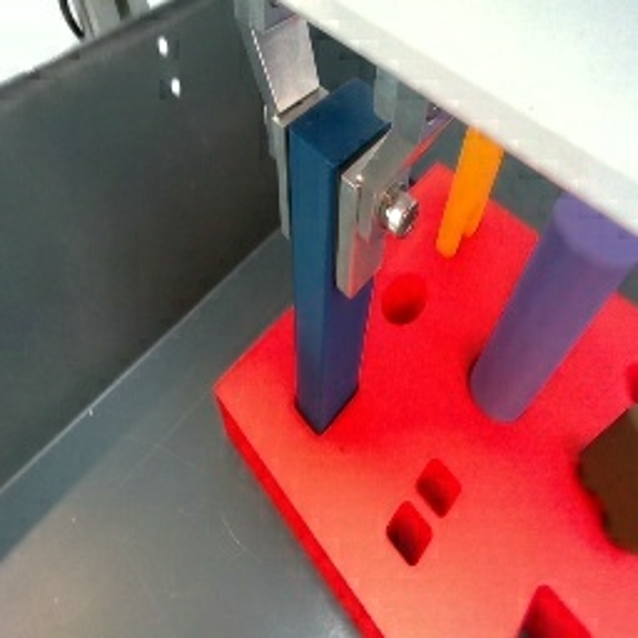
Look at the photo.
### Which one is less deep in the scene, pixel x=479, y=447 or pixel x=385, y=305?
Pixel x=479, y=447.

### Report the depth value at pixel x=41, y=365.
About 9.6 in.

### whether pixel x=63, y=133 is farther from the viewer than pixel x=454, y=252
No.

### Is it more than 5.8 in from the camera to pixel x=457, y=203?
Yes.

### At what distance from the camera does pixel x=437, y=392 appear?
About 9.0 in.

